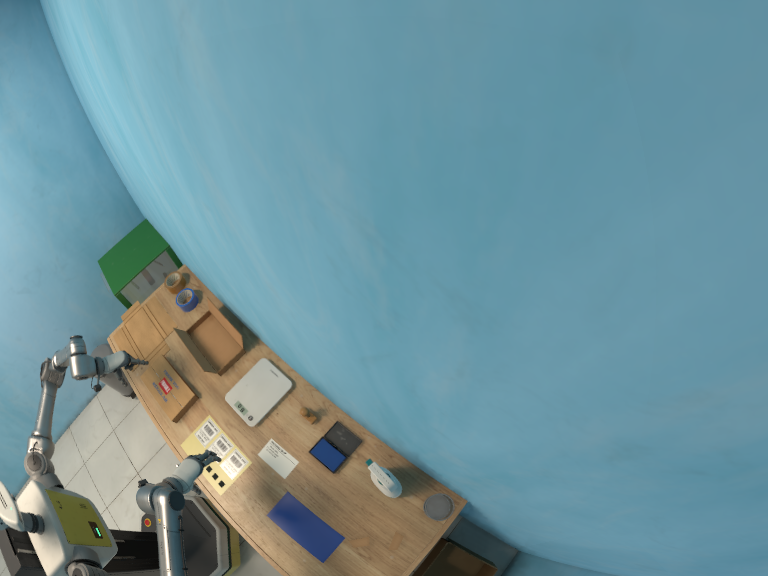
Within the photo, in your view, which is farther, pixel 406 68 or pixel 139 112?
pixel 139 112

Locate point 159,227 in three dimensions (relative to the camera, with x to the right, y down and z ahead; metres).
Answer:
(-1.067, -0.288, 1.392)

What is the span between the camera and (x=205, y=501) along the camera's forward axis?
55.69 inches

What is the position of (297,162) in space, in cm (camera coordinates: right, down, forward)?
(-6.7, -9.7, 25.1)

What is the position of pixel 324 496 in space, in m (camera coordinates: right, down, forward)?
(-0.185, 0.648, 0.932)

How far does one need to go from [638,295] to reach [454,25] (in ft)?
0.473

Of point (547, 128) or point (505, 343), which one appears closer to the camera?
point (547, 128)

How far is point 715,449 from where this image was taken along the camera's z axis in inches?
5.56

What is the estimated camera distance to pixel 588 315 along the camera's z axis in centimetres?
16.5

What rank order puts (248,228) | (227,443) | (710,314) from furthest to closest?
(227,443) → (248,228) → (710,314)

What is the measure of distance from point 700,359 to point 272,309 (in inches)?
27.68

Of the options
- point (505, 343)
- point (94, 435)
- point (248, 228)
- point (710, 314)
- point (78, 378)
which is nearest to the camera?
point (710, 314)

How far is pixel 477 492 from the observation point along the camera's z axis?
0.719 m

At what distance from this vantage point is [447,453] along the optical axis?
598 millimetres

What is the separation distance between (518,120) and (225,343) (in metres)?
1.359

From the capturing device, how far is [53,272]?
135.1 cm

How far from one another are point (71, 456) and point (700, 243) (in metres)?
3.140

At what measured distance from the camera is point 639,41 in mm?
68

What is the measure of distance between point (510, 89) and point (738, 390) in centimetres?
19.5

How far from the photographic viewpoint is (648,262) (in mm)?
120

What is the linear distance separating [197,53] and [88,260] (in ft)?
6.799

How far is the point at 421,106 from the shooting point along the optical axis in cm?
14.7

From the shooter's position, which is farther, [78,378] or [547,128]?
[78,378]
